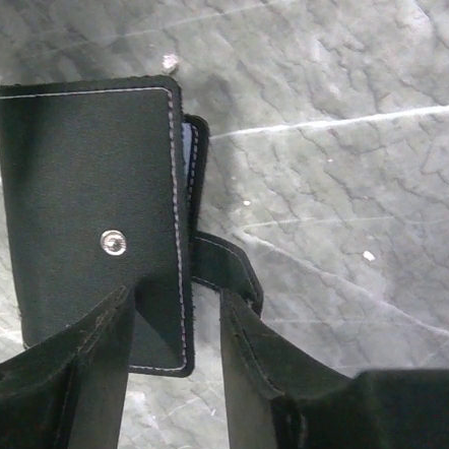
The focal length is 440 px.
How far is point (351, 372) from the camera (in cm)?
17.7
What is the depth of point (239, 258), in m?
0.167
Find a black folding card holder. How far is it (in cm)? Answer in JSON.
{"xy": [104, 146], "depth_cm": 14.1}
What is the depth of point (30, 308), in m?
0.169
